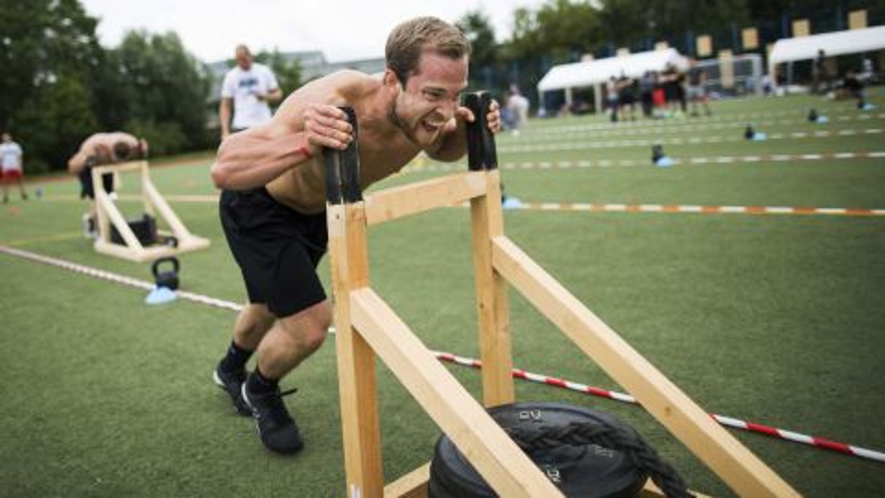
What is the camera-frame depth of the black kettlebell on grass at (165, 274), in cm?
577.3
